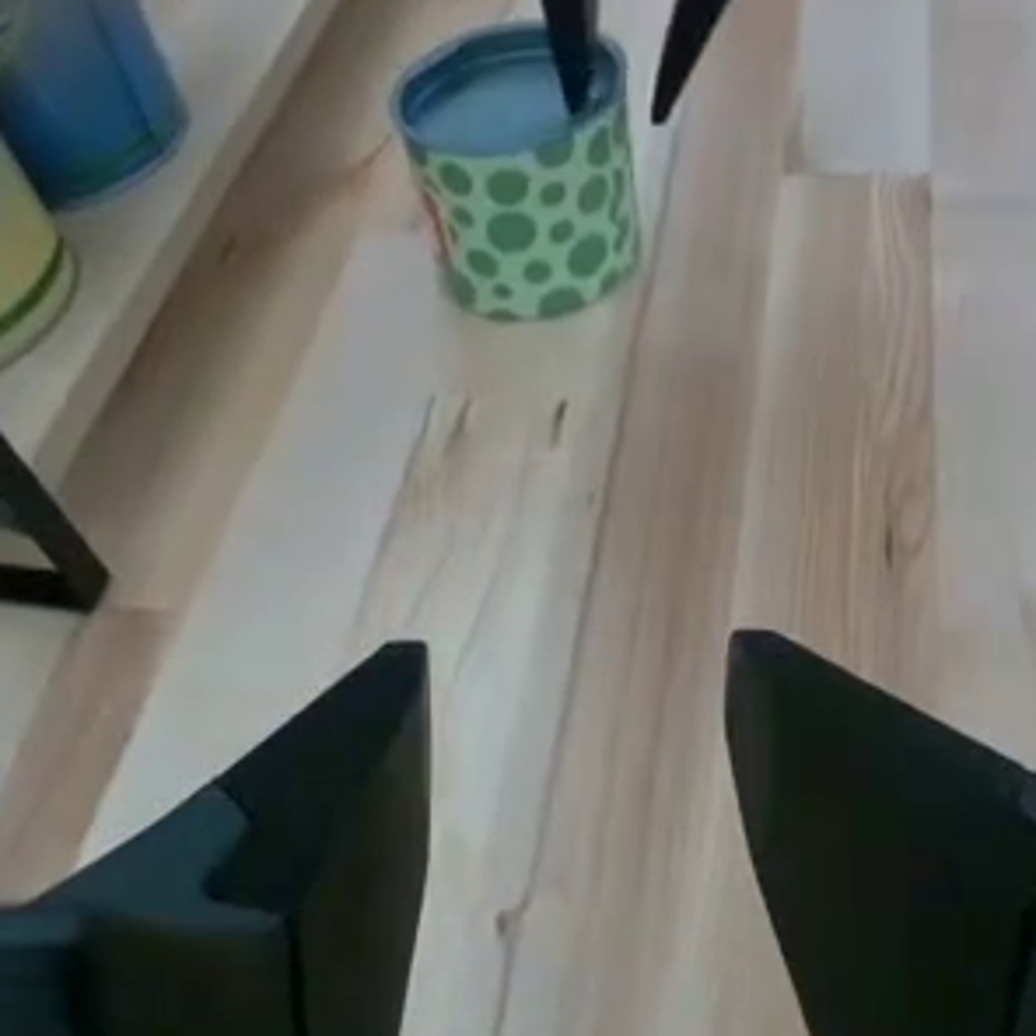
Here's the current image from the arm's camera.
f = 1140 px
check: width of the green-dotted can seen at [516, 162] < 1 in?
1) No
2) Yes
1) No
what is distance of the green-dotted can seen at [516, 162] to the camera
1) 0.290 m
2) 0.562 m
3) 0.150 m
1) 0.290 m
